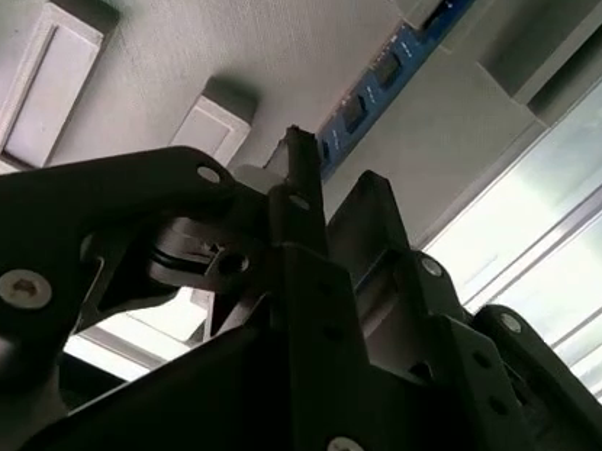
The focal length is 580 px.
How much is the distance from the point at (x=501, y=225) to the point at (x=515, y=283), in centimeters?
2.9 centimeters.
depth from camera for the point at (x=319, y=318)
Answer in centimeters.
8.8 centimeters.
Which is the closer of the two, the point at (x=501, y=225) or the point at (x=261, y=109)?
The point at (x=261, y=109).
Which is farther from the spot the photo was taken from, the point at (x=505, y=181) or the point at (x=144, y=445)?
The point at (x=505, y=181).
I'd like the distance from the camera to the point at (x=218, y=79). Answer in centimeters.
17.0 centimeters.
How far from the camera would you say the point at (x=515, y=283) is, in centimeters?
22.2 centimeters.
